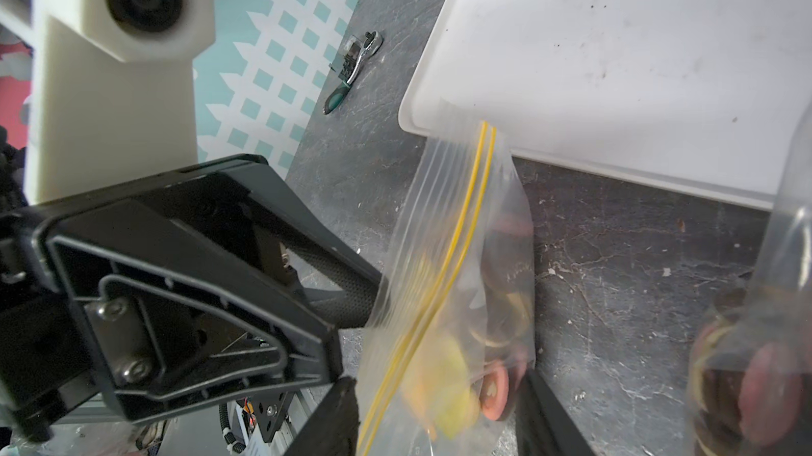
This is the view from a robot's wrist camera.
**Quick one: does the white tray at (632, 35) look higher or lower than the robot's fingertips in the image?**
In the image, the white tray at (632, 35) appears higher than the robot's fingertips.

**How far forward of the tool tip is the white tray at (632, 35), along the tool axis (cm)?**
The white tray at (632, 35) is 19.8 cm ahead.

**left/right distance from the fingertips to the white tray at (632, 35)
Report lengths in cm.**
Approximately 13.5 cm right.

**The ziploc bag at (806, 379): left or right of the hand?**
Right, as far as I can tell.

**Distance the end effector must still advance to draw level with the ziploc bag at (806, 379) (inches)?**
Estimated 0.4 in.

